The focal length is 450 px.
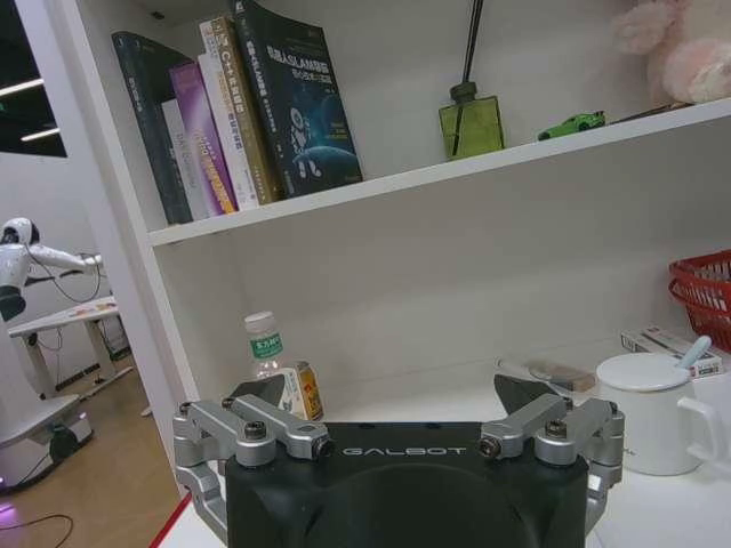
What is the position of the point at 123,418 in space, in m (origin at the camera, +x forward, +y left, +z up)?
(2.935, 1.618, -0.918)

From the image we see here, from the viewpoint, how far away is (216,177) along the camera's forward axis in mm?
598

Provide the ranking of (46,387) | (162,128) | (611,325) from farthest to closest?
(46,387) → (611,325) → (162,128)

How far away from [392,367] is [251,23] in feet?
1.878

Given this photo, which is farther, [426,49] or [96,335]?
[96,335]

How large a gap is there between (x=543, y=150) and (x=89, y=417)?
11.740 ft

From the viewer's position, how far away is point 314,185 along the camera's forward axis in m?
0.607

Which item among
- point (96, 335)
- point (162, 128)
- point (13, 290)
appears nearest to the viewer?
point (162, 128)

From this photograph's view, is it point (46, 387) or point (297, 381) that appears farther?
point (46, 387)

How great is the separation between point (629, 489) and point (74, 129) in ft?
3.142

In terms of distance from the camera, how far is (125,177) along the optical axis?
535mm

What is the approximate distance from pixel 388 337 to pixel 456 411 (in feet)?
0.665

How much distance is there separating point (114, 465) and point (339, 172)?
2.392 meters

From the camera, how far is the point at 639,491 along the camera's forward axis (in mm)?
417

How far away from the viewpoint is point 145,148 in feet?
1.924

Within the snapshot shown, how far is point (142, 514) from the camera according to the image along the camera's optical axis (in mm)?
1852

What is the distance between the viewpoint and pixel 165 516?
1.616 meters

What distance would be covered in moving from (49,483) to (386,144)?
2.636m

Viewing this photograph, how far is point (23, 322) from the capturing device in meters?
3.544

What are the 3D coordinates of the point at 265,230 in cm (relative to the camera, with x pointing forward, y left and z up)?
(78.0, 17.9, 8.7)

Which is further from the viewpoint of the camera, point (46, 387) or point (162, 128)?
point (46, 387)

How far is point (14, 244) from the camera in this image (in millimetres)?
2605

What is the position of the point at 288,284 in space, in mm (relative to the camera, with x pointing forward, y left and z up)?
(797, 143, -9)
